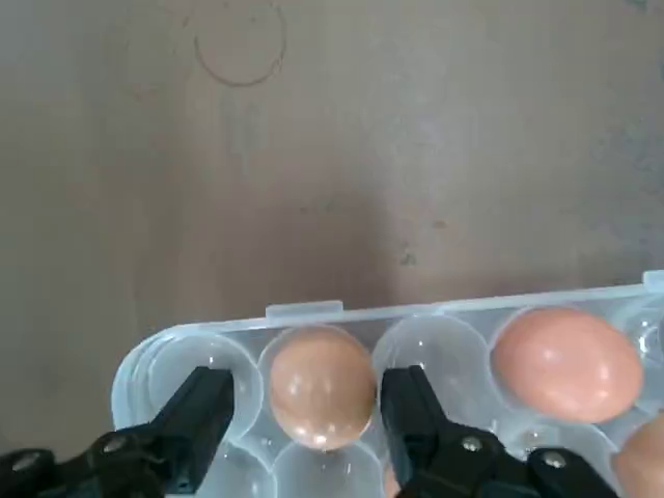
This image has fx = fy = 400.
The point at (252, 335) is 28 mm above the table.
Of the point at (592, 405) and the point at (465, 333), the point at (465, 333) is lower.
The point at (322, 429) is 62 mm above the table.
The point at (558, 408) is 47 mm above the table.
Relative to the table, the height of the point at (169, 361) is 26 mm.
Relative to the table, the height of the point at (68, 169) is 0 mm.
